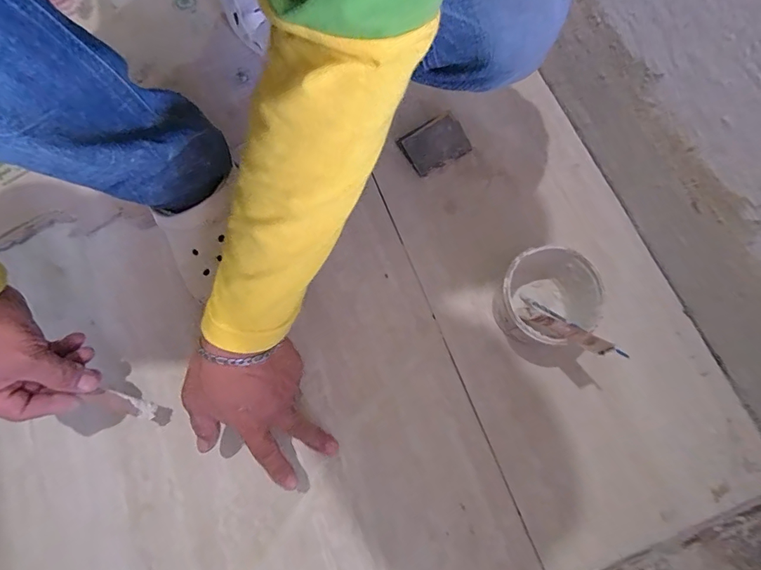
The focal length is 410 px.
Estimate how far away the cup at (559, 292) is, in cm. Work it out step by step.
Opposite edges: (493, 299), (603, 299)
True size: about 11.4 cm
Apparent size = 603 - 493 = 110 px
Depth = focal length * true size / apparent size = 410 * 11.4 / 110 = 42.5 cm
